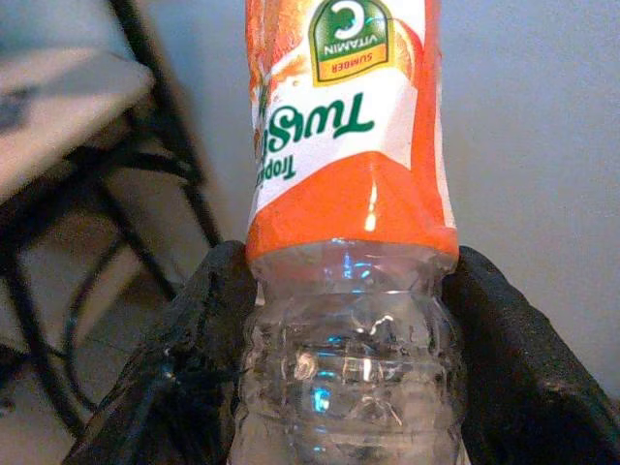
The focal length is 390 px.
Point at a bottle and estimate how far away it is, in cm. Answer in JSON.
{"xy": [354, 380], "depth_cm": 6.6}
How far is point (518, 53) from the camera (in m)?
0.380
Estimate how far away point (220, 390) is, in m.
0.069
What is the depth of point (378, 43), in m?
0.083
